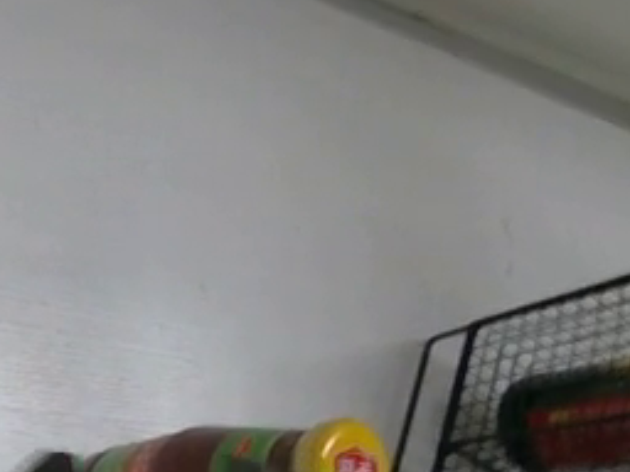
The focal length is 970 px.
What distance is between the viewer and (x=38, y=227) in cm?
48.5

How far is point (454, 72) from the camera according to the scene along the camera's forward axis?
0.713 metres

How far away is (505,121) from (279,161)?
0.211 metres

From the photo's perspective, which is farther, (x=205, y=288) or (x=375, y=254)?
(x=375, y=254)

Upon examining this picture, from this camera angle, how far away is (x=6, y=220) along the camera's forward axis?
0.475 meters

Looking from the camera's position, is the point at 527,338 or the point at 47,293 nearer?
the point at 47,293

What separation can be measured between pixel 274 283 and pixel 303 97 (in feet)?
0.421

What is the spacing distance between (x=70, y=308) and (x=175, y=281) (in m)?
0.066

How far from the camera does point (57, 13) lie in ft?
1.744

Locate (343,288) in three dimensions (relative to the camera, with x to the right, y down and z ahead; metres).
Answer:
(0.016, 0.033, 0.594)

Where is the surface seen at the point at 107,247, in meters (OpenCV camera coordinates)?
(-0.110, 0.006, 0.505)

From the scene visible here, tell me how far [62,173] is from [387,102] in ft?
0.811

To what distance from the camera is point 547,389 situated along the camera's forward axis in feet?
1.865

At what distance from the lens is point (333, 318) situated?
58.3 cm

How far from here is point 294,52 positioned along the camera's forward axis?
0.627 meters

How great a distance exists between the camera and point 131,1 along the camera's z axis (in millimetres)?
563

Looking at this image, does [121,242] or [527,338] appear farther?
[527,338]

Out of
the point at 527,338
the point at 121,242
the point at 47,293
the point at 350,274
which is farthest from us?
the point at 527,338

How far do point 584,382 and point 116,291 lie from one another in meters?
0.263

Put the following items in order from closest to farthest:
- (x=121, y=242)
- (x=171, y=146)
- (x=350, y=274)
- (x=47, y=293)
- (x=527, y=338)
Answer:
(x=47, y=293) < (x=121, y=242) < (x=171, y=146) < (x=350, y=274) < (x=527, y=338)

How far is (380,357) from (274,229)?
0.103m

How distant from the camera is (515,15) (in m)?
0.730

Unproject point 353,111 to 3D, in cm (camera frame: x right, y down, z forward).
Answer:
(2.2, -7.8, 64.3)
